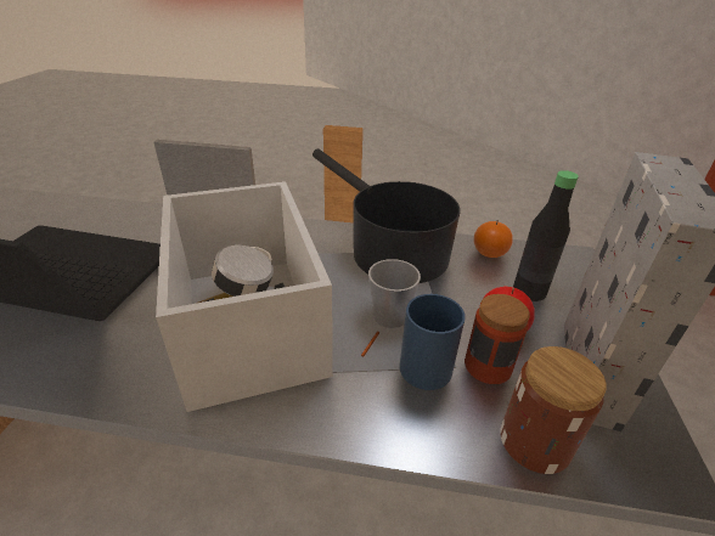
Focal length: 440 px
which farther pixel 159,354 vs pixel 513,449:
pixel 159,354
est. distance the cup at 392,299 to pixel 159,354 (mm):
361
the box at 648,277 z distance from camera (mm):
446
